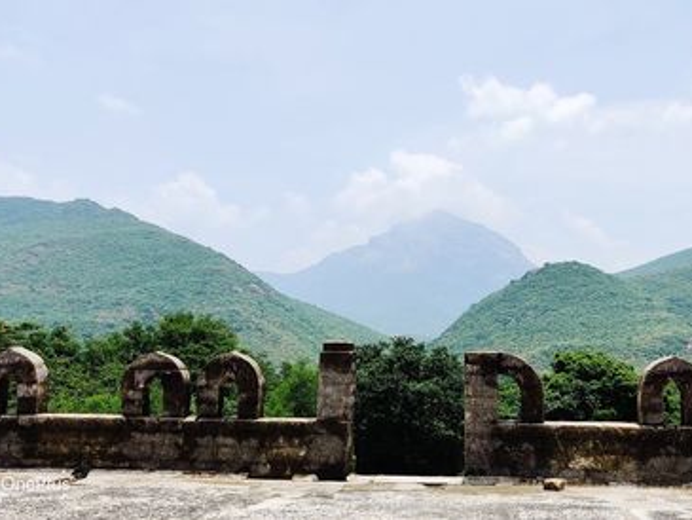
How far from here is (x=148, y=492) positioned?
9.28 metres

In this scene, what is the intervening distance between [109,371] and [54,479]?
44099 mm

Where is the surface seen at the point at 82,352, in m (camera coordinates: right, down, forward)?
(-17.50, 6.16, 56.82)

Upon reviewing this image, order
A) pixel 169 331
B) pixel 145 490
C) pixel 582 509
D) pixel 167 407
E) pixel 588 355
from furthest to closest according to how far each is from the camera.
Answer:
pixel 169 331
pixel 588 355
pixel 167 407
pixel 145 490
pixel 582 509

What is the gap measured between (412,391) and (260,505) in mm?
30686

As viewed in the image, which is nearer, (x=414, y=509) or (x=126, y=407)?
(x=414, y=509)

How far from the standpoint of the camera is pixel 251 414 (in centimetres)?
1093

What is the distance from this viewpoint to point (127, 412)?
1123 centimetres

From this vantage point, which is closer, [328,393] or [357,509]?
[357,509]

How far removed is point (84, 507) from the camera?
823 cm

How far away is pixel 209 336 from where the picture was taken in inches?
2212

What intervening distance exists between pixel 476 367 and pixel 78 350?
50590mm

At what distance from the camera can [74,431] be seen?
1133 cm

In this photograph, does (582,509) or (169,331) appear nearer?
(582,509)

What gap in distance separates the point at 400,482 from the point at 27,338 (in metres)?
45.2

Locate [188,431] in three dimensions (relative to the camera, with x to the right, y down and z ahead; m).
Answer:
(-2.04, 2.24, 10.95)

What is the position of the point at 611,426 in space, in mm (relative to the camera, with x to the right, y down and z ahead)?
(3385, 2122, 10206)

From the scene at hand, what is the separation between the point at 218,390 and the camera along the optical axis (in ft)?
36.5

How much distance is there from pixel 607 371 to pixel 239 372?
32793 millimetres

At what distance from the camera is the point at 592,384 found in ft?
128

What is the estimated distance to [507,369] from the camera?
10380 millimetres

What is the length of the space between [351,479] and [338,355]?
158 cm

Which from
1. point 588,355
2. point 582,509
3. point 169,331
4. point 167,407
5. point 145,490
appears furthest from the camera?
point 169,331
